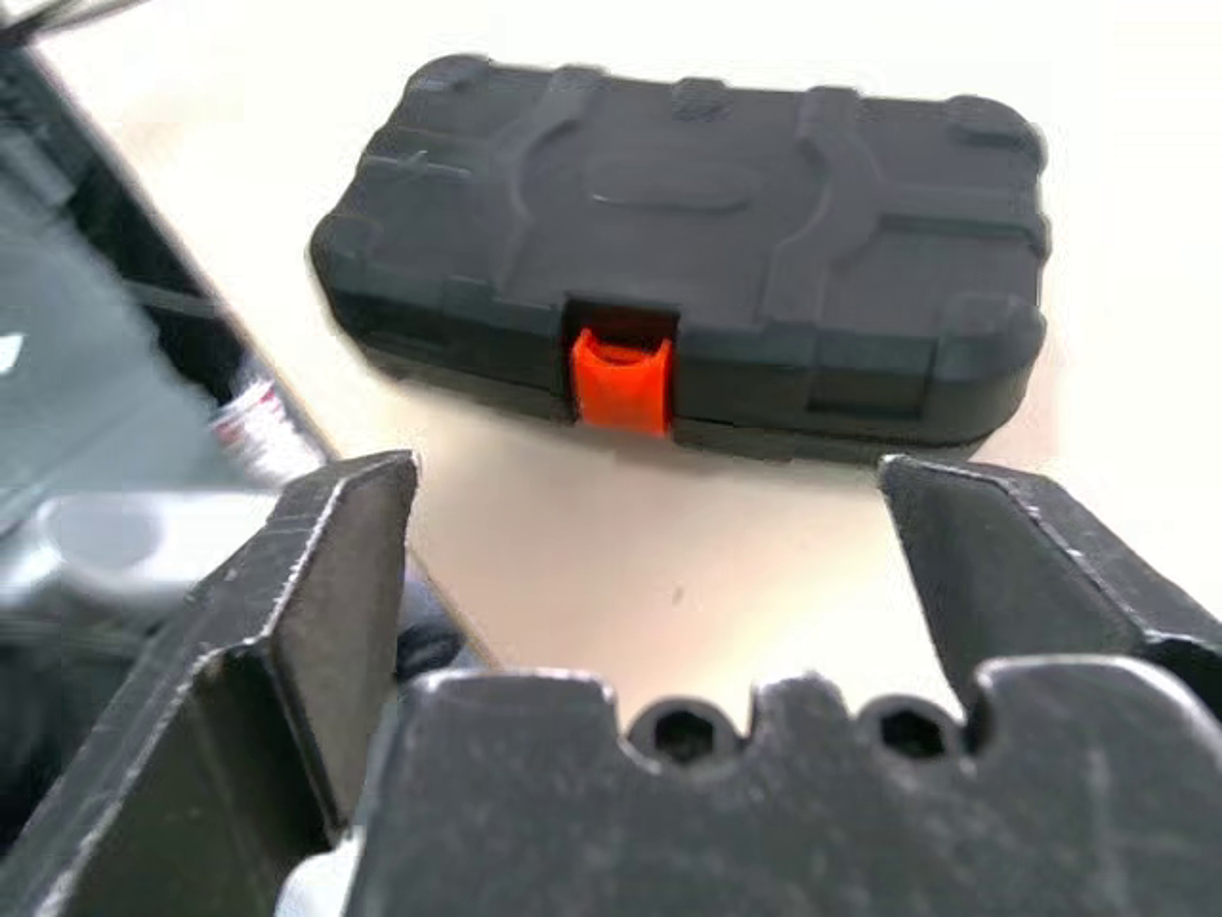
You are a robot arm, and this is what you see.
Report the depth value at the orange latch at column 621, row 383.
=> Roughly 8.9 inches from the viewpoint.
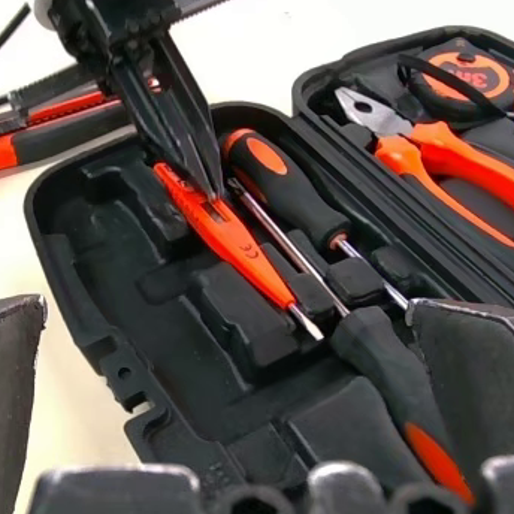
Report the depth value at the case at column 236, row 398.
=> Roughly 8.7 inches from the viewpoint.
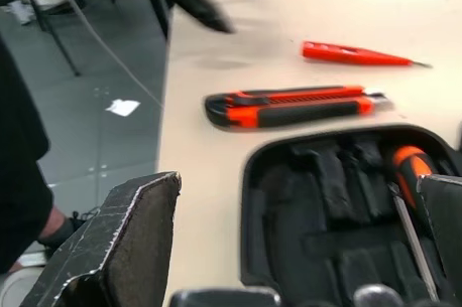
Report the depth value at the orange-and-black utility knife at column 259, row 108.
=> Roughly 12.6 inches from the viewpoint.
